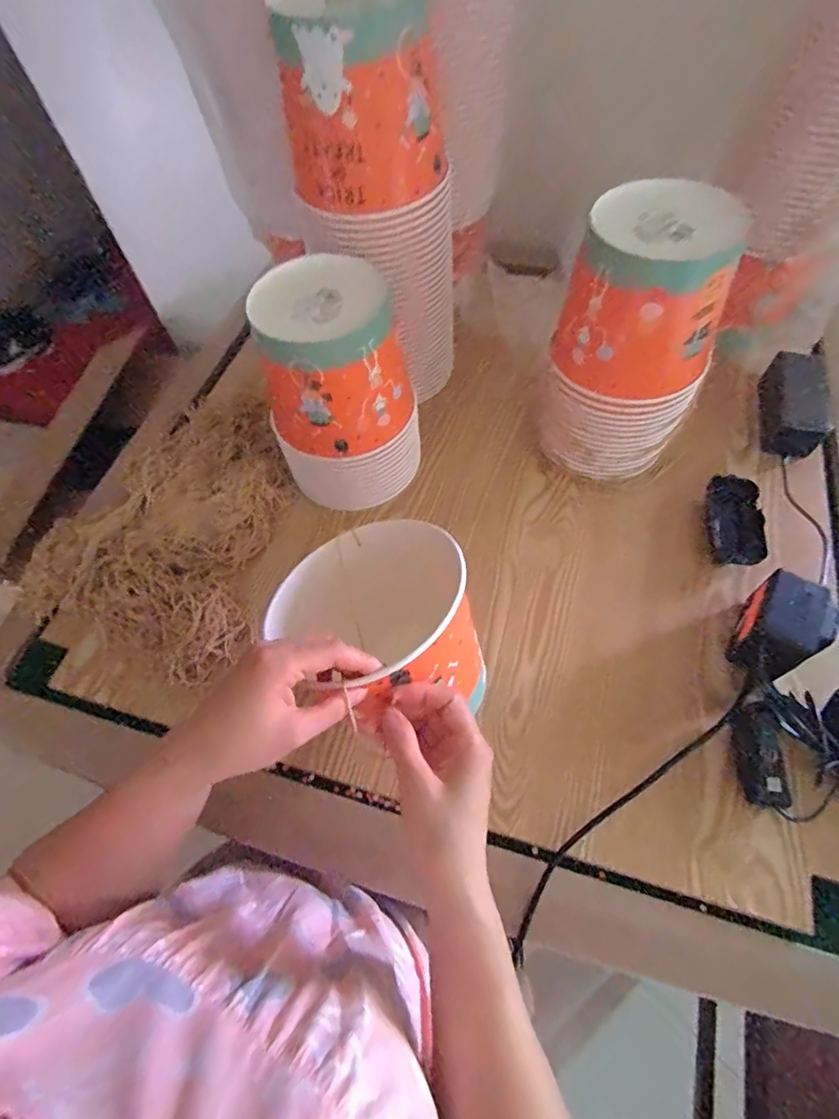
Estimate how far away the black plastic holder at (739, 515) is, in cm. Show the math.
Edge pixels: (729, 474), (737, 566)
Real size ≈ 10.1 cm
Size in the image = √((737 − 729)² + (566 − 474)²) = 92 px
Focal length ≈ 510 px
Distance = focal length × real size ÷ size in the image = 510 × 10.1 ÷ 92 = 56.0 cm
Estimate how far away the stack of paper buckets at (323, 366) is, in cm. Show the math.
Edge pixels: (305, 255), (368, 509)
Real size ≈ 27.8 cm
Size in the image = √((368 − 305)² + (509 − 255)²) = 262 px
Distance = focal length × real size ÷ size in the image = 510 × 27.8 ÷ 262 = 54.1 cm
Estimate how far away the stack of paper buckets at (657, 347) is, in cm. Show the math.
Edge pixels: (684, 179), (595, 481)
Real size ≈ 32.4 cm
Size in the image = √((684 − 595)² + (481 − 179)²) = 315 px
Distance = focal length × real size ÷ size in the image = 510 × 32.4 ÷ 315 = 52.5 cm
